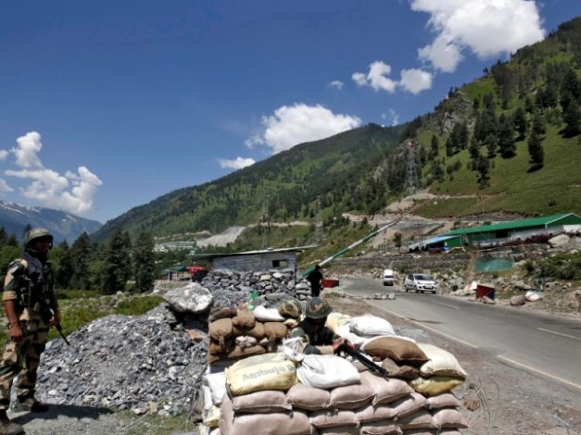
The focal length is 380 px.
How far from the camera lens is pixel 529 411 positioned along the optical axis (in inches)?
240

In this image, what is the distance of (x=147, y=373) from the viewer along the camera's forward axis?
8121 millimetres

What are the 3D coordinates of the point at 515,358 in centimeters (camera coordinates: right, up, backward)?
(588, -369, -967)

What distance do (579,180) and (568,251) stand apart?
116 feet

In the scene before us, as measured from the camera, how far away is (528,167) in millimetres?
75759

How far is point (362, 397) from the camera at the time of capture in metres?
4.10

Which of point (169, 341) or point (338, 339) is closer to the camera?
point (338, 339)

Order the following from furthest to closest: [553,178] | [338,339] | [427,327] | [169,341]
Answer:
[553,178] → [427,327] → [169,341] → [338,339]

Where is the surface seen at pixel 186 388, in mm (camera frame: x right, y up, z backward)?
(-2079, -3440, -7657)

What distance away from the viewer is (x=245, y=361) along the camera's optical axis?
436 centimetres

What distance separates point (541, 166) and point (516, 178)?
15.7 feet

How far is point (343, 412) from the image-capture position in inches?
160

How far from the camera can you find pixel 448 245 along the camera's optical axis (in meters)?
54.7

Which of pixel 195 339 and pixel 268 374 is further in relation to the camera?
pixel 195 339

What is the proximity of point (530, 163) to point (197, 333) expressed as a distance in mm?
85856

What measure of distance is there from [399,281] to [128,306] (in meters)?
32.1

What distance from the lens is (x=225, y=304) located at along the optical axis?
13916 mm

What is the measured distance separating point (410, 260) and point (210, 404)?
44718mm

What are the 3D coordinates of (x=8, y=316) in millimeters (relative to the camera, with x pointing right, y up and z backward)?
(-3899, -1384, -5359)

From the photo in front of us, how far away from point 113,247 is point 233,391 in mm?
79965

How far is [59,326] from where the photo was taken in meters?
6.44

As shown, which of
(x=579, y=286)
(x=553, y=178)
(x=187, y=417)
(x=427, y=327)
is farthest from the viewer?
(x=553, y=178)

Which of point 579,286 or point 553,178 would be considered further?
point 553,178
